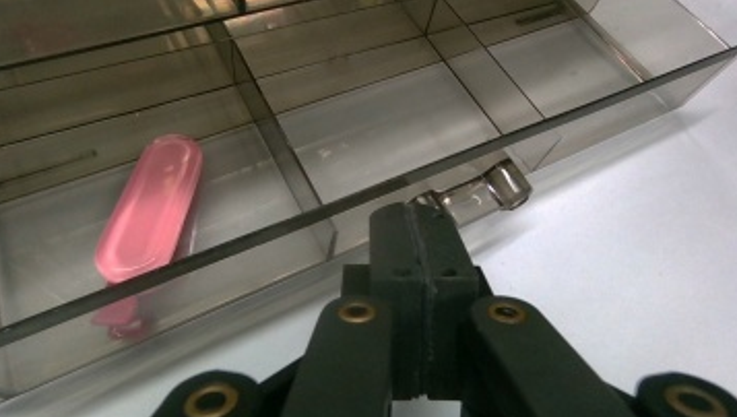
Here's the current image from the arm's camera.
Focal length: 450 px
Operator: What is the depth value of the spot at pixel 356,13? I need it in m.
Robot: 0.167m.
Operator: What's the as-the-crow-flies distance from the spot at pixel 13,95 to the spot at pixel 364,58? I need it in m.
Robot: 0.107m.
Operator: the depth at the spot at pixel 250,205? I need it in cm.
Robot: 12.4cm.
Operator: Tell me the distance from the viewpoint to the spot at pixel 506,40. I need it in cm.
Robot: 17.8cm.
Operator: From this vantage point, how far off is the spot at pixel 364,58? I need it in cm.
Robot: 15.7cm.
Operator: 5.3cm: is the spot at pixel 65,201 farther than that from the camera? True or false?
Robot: True.
